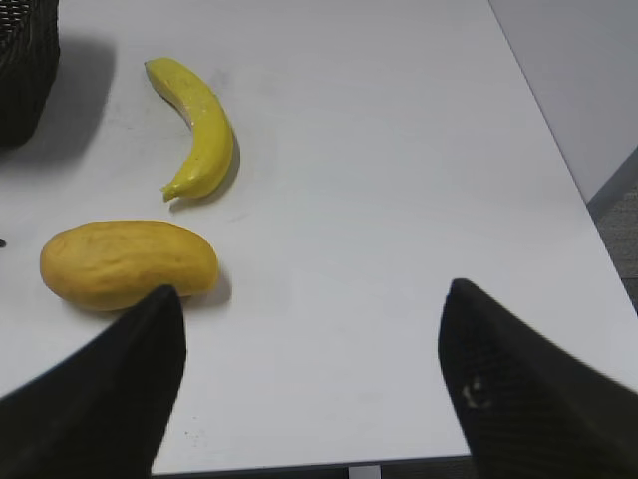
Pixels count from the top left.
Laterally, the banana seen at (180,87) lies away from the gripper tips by 116 millimetres to the left.
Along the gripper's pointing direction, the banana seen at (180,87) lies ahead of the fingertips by 360 millimetres.
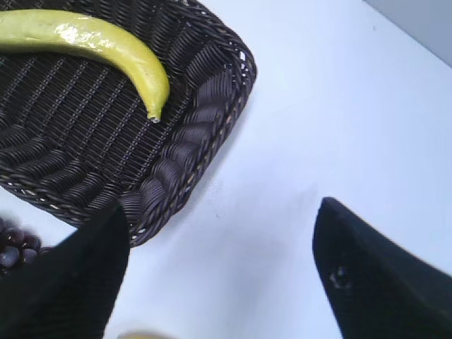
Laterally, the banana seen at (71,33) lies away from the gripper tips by 137 millimetres to the left.
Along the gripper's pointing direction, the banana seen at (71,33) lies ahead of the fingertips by 247 millimetres.
